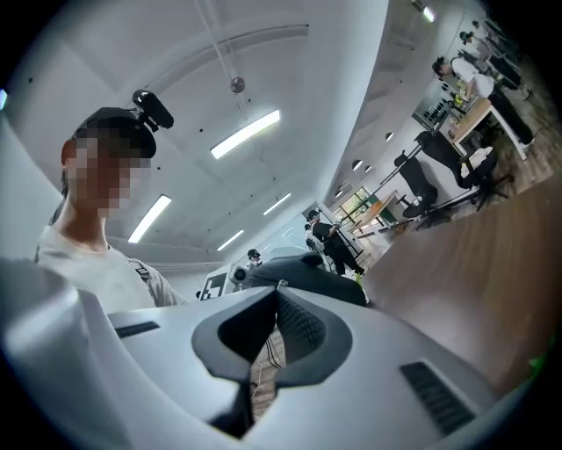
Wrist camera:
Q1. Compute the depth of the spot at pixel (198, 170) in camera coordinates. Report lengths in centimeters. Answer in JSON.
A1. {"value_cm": 257.8}

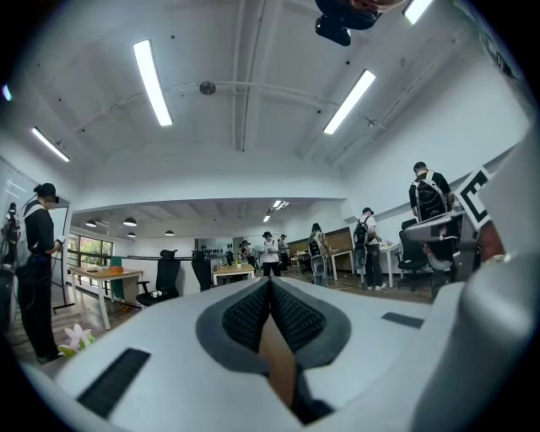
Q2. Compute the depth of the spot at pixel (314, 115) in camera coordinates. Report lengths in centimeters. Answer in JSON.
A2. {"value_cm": 211.0}

